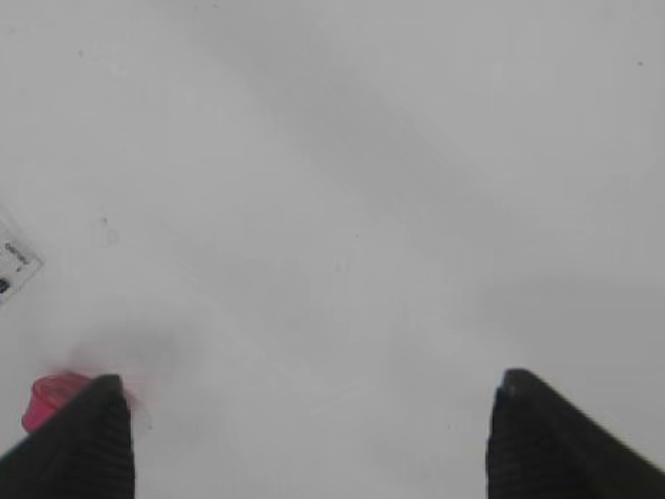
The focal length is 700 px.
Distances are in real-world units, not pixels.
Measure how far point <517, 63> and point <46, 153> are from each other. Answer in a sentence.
It comes to 20.6 cm.
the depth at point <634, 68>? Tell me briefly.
Close to 30.7 cm.
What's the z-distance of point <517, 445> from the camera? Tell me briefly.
10.5 cm from the camera.
